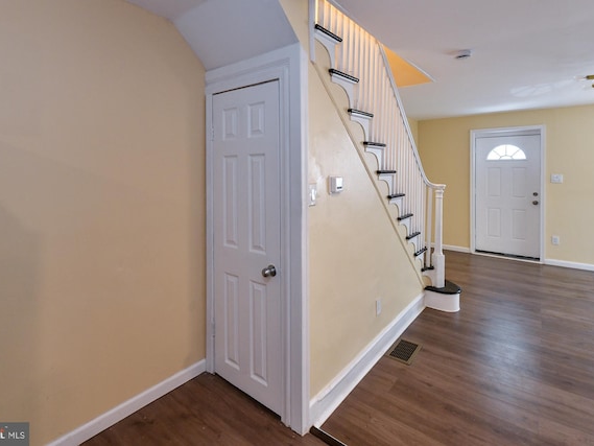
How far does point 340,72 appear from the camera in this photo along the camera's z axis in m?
1.92

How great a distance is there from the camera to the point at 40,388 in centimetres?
147

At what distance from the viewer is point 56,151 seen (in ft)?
4.85

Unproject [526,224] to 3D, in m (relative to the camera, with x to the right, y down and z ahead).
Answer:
(3.46, 0.02, 5.08)

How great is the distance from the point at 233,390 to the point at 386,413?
35.2 inches

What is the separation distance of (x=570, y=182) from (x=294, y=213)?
4821 millimetres

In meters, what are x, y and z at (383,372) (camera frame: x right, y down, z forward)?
(0.58, 1.01, 2.26)

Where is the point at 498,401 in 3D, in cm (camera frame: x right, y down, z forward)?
(116, 103, 194)

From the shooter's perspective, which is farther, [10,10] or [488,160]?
[488,160]

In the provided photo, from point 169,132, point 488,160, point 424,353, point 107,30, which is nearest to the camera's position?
point 107,30

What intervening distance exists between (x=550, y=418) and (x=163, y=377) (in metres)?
2.16

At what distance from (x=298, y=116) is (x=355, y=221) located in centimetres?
85

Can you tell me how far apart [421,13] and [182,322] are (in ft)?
7.60

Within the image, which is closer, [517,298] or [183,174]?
[183,174]

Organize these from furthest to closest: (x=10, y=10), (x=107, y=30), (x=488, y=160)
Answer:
(x=488, y=160)
(x=107, y=30)
(x=10, y=10)

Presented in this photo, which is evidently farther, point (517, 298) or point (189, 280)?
point (517, 298)

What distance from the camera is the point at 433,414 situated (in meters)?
1.85

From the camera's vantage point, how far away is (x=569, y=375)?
7.23ft

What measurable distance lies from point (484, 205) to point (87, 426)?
571 cm

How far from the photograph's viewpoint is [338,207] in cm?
198

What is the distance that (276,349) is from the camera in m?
1.78

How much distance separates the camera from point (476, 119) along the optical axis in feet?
17.3

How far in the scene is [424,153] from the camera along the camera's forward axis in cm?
590
